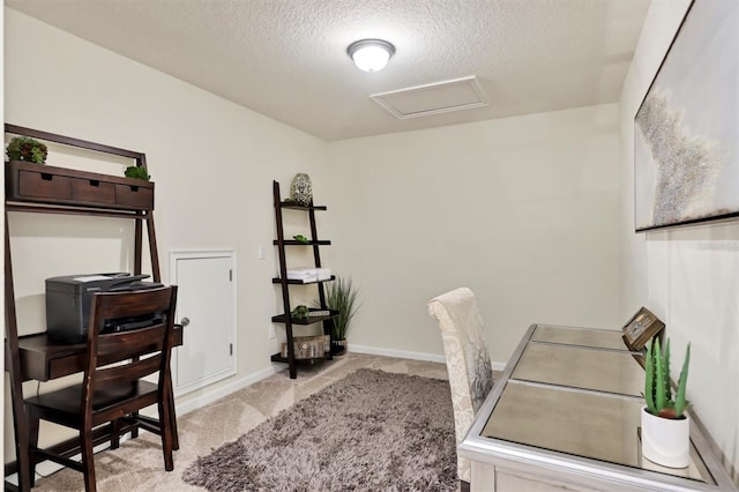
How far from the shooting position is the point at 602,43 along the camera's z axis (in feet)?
7.89

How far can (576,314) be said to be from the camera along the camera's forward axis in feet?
11.9

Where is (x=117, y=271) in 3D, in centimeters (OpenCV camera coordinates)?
(-150, 15, 253)

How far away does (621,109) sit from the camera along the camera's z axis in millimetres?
3178

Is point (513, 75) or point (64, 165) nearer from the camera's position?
point (64, 165)

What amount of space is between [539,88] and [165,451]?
3.31 meters

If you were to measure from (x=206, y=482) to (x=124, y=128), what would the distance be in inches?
80.4

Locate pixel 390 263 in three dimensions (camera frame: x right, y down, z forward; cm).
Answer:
(22, 19, 442)

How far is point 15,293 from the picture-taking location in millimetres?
2049

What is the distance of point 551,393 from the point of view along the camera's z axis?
1.35 metres

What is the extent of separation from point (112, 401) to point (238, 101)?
2309mm

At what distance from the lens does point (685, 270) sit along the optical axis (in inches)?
55.5

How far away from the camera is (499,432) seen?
1074 mm

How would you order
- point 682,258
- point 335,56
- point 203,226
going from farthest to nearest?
point 203,226
point 335,56
point 682,258

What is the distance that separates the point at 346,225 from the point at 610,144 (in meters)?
2.57

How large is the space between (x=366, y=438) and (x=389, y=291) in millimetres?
2048

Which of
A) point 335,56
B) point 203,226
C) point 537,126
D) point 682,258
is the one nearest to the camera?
point 682,258

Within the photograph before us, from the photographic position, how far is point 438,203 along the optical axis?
164 inches

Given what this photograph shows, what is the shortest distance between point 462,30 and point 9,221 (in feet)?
8.06

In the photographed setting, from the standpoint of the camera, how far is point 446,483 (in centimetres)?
201

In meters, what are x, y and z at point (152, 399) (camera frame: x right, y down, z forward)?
(-1.08, 0.76, 2.12)

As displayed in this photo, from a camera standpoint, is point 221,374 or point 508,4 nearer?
point 508,4

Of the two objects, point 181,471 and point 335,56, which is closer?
point 181,471
